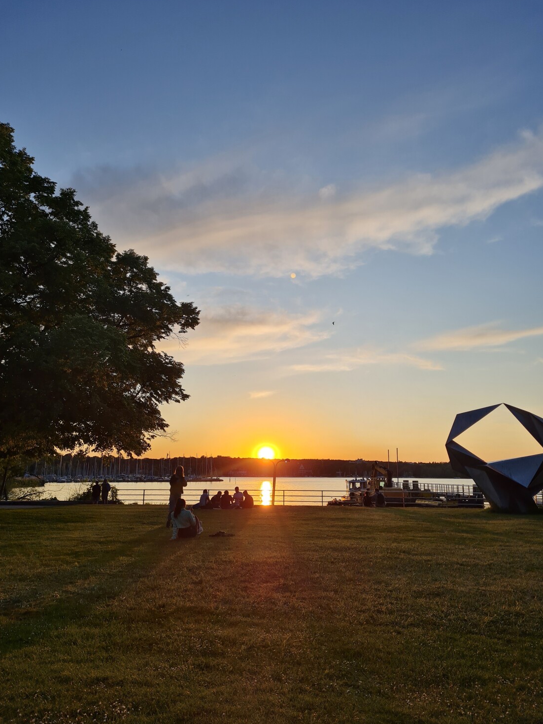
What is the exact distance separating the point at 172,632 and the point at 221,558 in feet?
17.1

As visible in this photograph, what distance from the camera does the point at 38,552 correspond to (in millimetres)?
13133

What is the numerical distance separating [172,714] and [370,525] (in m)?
16.2

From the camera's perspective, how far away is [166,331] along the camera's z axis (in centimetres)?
2756

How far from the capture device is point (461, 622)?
7.43 metres

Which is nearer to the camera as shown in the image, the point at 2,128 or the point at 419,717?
the point at 419,717

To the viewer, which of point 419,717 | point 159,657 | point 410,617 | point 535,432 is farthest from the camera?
point 535,432

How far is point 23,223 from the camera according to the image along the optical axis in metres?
21.2

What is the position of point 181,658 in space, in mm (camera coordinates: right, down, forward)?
(-1011, 3328, 6038)

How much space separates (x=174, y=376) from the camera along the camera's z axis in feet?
85.5

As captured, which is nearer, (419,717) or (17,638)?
(419,717)

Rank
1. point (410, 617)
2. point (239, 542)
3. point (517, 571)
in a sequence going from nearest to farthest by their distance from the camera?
1. point (410, 617)
2. point (517, 571)
3. point (239, 542)

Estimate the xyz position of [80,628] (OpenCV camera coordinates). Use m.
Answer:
(-2.51, 3.50, 7.06)

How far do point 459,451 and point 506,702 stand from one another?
26.5m

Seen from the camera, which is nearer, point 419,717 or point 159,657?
point 419,717

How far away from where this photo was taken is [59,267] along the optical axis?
69.1ft

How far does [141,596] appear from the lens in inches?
339

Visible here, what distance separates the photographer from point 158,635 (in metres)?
6.75

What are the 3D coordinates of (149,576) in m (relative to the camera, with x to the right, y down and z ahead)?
(-2.31, 4.04, 10.13)

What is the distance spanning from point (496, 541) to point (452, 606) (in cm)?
886

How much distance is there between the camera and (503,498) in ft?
97.6

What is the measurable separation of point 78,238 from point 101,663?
19303mm

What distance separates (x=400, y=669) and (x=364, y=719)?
1245 mm
